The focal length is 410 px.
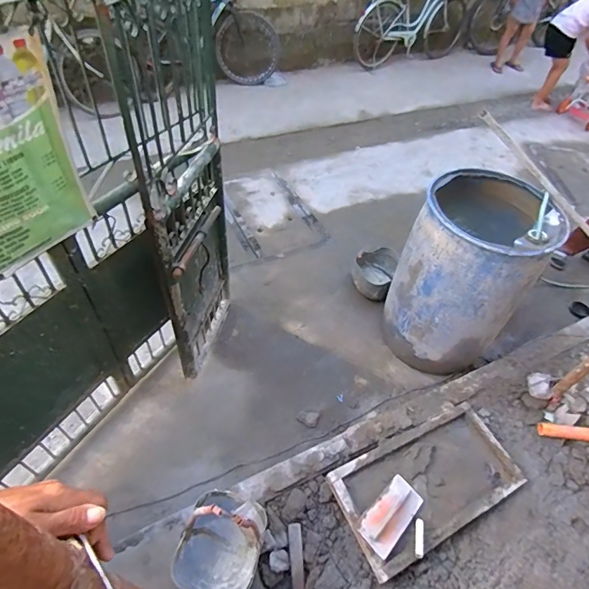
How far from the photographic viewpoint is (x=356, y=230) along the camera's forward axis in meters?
2.56

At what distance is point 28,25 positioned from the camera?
859 mm

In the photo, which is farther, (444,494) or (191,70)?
(444,494)

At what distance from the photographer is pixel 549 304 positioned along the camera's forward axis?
7.518ft

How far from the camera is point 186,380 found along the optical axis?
1876 mm

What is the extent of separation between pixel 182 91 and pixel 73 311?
0.79 meters

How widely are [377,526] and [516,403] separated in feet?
2.94

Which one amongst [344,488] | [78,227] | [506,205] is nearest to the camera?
[78,227]

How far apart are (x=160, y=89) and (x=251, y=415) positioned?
1330 millimetres

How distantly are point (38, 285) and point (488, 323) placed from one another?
1643 millimetres

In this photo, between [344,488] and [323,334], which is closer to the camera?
[344,488]

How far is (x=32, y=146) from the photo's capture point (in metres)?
0.99

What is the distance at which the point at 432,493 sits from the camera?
1563mm

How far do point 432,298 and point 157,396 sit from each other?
4.183 ft

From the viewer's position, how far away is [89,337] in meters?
1.46

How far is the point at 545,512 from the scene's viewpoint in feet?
5.09

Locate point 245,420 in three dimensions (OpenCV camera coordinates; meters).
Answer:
(-0.218, 0.564, 1.812)

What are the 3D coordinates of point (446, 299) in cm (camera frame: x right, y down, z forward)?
(61.4, 1.8, 163.7)

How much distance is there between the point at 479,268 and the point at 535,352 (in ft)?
2.63

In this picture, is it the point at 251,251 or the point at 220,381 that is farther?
the point at 251,251

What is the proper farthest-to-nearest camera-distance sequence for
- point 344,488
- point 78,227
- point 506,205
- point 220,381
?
point 220,381 > point 506,205 > point 344,488 > point 78,227

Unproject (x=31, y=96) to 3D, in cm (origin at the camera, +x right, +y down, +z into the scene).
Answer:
(-61.1, -45.9, 94.1)

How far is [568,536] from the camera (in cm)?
149.9
